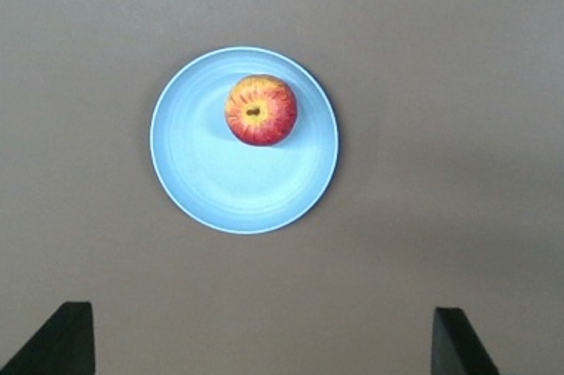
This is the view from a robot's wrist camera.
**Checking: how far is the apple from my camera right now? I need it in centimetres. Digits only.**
56.4

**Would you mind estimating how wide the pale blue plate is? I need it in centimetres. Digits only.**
19.9

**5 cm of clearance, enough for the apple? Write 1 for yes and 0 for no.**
0

